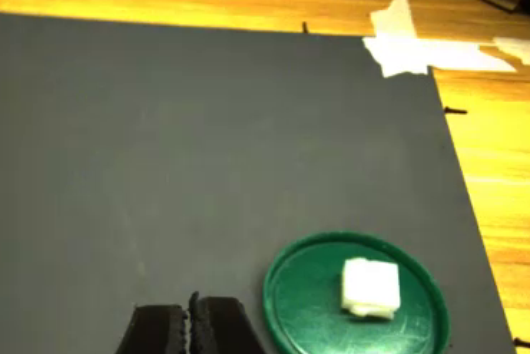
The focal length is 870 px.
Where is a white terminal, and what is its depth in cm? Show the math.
Location: (371, 293)
Endpoints: (341, 285), (398, 291)
Apparent size = √((398 - 341)² + (291 - 285)²) = 57 px
Actual size ≈ 2.2 cm
Distance = focal length × actual size / apparent size = 870 × 2.2 / 57 = 33.6 cm
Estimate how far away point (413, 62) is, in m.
0.439
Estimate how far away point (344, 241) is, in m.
0.361
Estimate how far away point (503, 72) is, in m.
0.438
